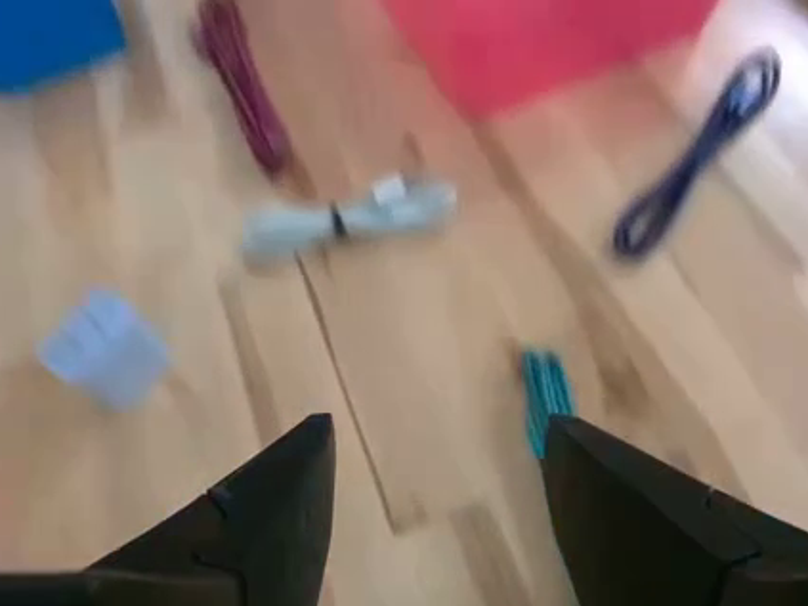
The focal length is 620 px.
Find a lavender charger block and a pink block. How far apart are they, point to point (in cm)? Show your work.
Lavender charger block: at (104, 352), depth ≈ 27.1 cm
Pink block: at (503, 48), depth ≈ 31.0 cm
Offset across the image ≈ 23.7 cm
Depth offset = 31.0 − 27.1 = 3.9 cm
Distance = √(offset across the image² + depth offset²) = √(23.7² + 3.9²) = 24.0 cm
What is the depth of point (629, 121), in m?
0.35
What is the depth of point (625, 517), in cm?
7.8
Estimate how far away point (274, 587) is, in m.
0.07
